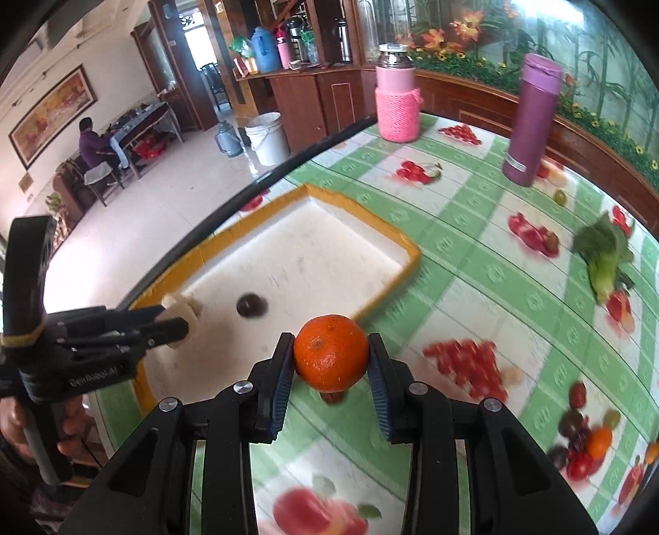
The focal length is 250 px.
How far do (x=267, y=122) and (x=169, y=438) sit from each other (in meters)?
2.066

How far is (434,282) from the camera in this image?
0.791ft

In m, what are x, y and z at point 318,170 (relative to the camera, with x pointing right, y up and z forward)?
(-0.014, 0.168, 0.383)

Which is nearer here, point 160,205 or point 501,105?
point 501,105

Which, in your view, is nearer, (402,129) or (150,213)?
(402,129)

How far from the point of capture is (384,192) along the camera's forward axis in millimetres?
328

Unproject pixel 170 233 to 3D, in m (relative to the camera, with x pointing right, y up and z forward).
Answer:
(-1.181, 0.310, 1.624)

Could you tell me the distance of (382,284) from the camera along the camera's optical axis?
24.8cm

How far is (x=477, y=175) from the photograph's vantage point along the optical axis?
327 millimetres

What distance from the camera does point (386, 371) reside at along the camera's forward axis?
0.083 m

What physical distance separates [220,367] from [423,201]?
12.23 inches

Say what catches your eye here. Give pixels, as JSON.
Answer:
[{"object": "bench", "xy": [103, 174]}, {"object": "leafy green vegetable", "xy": [606, 259]}]

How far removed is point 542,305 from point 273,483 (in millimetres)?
317

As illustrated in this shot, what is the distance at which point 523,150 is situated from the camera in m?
0.263

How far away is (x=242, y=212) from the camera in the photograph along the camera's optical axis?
0.353 m

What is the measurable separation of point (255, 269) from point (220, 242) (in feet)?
0.187

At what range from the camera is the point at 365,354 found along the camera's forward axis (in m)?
0.102

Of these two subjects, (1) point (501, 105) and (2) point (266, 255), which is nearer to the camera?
(2) point (266, 255)
